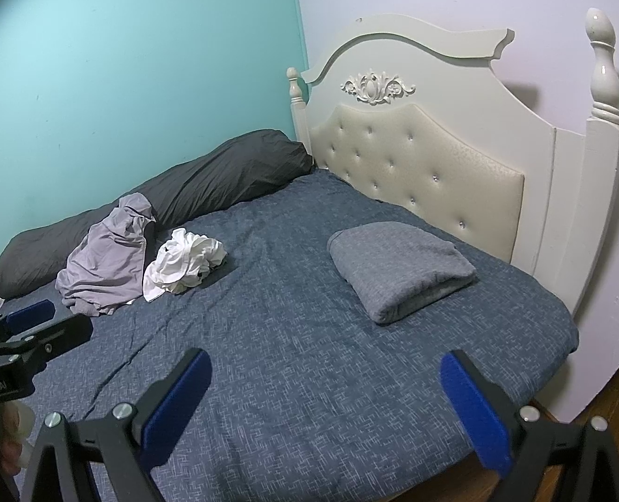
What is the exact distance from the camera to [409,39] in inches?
21.74

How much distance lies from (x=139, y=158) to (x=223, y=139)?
1.442ft

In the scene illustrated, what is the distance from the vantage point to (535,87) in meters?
0.391

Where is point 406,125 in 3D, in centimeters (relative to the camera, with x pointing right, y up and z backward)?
(26.2, 35.3, -71.1)

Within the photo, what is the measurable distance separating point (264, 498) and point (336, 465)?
106mm

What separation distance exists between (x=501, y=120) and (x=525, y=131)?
0.061 metres

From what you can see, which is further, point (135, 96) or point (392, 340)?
point (135, 96)

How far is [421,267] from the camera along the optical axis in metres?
0.498

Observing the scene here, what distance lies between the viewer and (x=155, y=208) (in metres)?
1.089

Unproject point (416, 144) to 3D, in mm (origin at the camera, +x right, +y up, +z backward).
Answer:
(283, 293, -702)

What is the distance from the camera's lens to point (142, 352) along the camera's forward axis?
55.6cm

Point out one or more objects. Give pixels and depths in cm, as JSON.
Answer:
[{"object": "folded grey garment", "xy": [399, 268], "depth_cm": 51.5}, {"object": "crumpled white garment", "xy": [185, 264], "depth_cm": 69.7}, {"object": "blue-grey bed", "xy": [290, 352], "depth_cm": 49.6}, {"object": "rumpled lilac garment", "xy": [106, 268], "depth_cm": 74.7}]

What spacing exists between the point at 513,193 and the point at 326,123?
837 millimetres

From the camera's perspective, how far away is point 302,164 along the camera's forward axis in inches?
48.94

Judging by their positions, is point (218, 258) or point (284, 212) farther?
point (284, 212)

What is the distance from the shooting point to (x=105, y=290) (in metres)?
0.725

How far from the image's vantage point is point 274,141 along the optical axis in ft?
3.990

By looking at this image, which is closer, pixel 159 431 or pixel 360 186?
pixel 159 431
